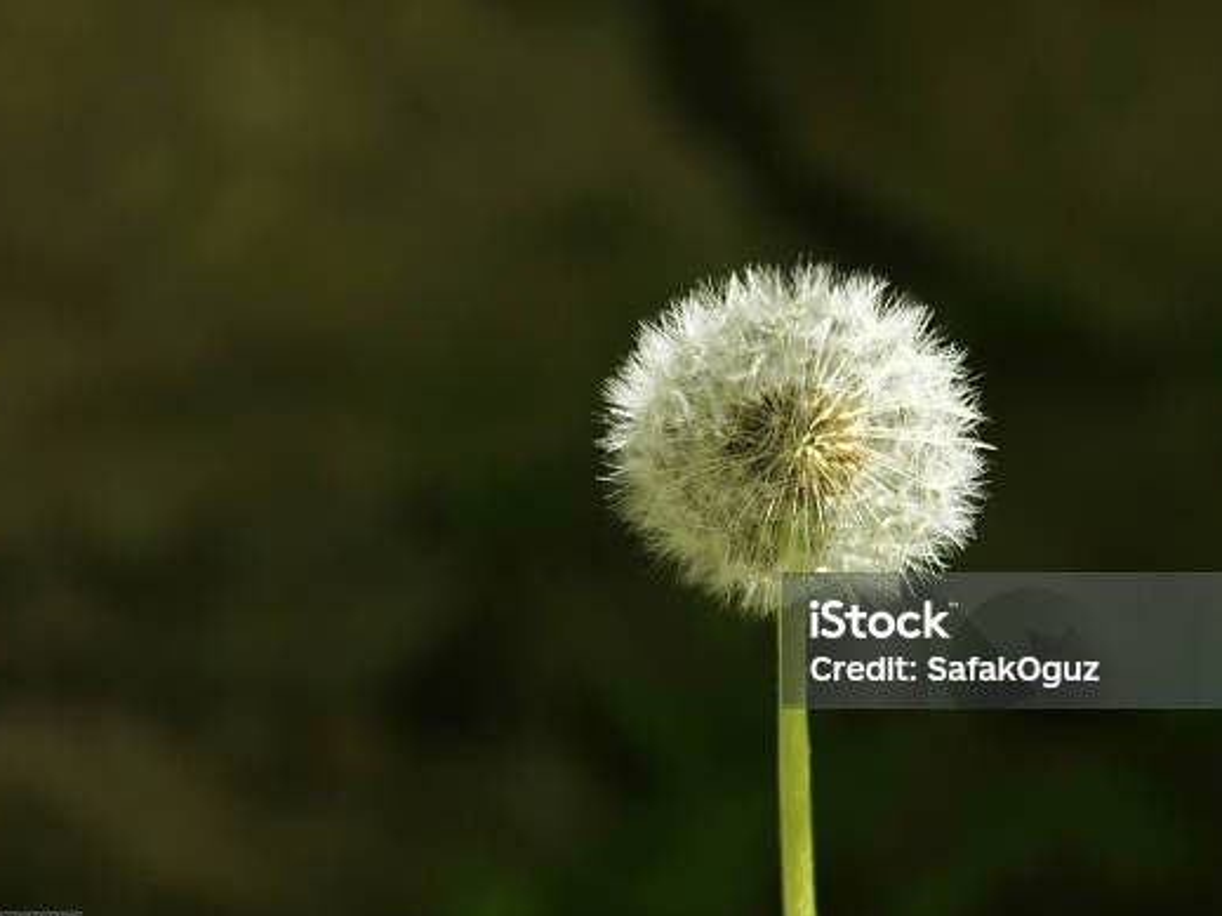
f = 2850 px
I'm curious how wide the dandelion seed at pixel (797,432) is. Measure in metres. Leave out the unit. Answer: 0.045
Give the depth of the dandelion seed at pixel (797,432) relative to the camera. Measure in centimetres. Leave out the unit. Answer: 33.6
